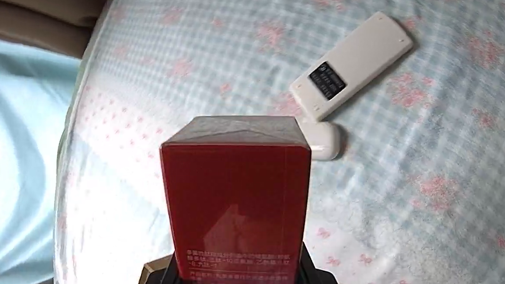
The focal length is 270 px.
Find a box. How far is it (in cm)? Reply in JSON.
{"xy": [235, 175], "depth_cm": 7.5}
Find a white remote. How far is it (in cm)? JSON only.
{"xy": [378, 42], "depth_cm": 24.7}
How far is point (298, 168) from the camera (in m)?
0.073
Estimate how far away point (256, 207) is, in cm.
7.8
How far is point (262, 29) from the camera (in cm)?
33.2
